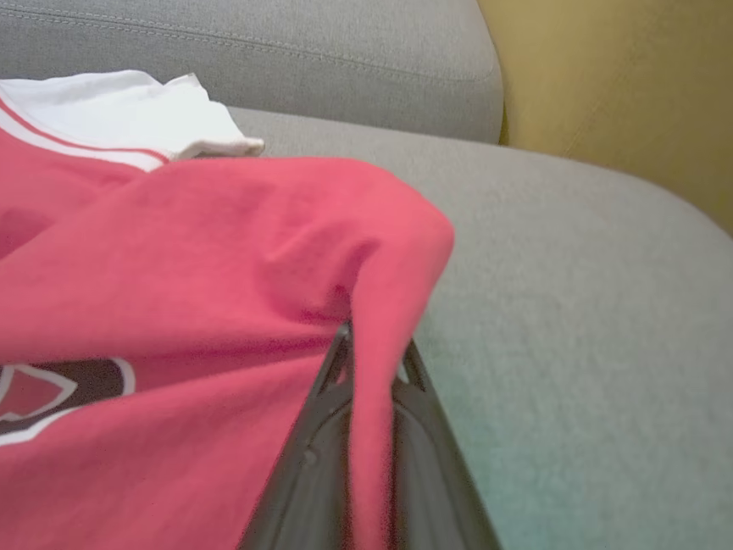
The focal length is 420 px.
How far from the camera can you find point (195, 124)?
0.215 m

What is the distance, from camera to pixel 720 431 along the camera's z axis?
17.0cm

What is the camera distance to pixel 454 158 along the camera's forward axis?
273 mm

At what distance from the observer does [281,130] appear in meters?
0.247

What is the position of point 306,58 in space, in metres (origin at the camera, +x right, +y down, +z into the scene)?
(-0.055, -0.197, 0.388)

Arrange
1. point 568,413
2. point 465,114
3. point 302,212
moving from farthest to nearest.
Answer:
1. point 465,114
2. point 568,413
3. point 302,212

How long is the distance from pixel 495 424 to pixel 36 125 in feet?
0.777

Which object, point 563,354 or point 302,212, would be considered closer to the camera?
point 302,212

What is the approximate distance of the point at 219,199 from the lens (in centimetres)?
13.3

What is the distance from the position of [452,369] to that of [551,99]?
0.368 metres

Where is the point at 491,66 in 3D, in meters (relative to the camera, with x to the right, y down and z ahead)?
(0.133, -0.221, 0.452)

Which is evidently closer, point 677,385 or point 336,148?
point 677,385

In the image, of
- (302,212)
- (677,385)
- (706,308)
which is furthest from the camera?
(706,308)

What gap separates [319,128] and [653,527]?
25.4 centimetres

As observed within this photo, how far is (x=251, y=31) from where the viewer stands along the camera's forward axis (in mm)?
379

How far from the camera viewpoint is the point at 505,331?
175 millimetres

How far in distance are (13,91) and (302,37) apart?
24.8cm

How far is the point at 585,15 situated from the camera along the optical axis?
1.236 ft

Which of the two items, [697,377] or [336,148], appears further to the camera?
[336,148]

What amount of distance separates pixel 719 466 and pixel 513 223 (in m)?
0.141

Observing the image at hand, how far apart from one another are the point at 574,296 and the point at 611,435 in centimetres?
6.8

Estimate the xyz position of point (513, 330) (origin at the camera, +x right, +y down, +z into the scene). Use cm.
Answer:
(6.3, 2.4, 17.7)

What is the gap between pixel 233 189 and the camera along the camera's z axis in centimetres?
13.5
